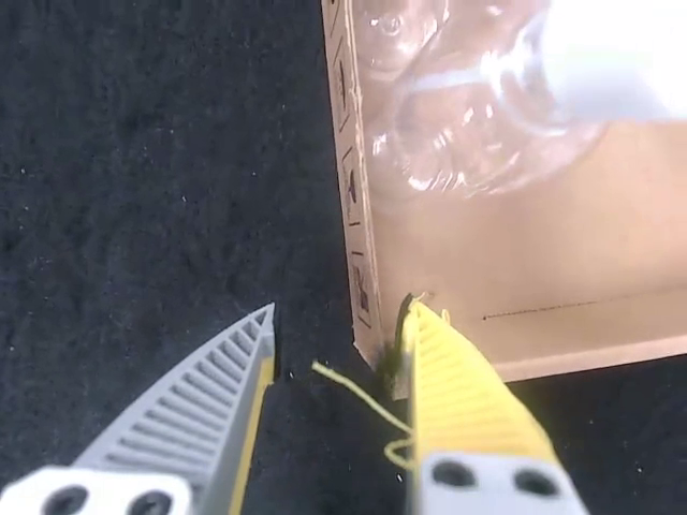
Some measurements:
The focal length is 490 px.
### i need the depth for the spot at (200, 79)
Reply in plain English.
17.4 cm.

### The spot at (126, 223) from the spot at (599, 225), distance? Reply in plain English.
Around 17.9 cm.

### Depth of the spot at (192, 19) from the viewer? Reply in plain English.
Approximately 17.3 cm.

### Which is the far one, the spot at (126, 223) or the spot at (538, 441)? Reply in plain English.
It would be the spot at (126, 223).

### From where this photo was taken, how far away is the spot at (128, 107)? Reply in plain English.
I'd say 17.0 cm.

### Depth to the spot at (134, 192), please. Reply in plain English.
The spot at (134, 192) sits about 17.0 cm away.

